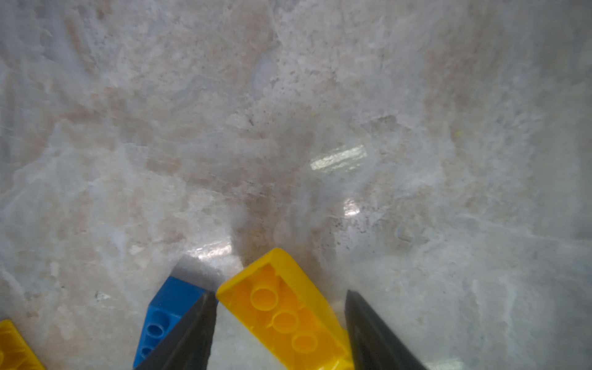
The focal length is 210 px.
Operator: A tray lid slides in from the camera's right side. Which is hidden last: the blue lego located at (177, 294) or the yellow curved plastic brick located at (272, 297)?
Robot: the blue lego
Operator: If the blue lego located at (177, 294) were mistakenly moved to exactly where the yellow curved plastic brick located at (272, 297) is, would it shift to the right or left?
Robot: right
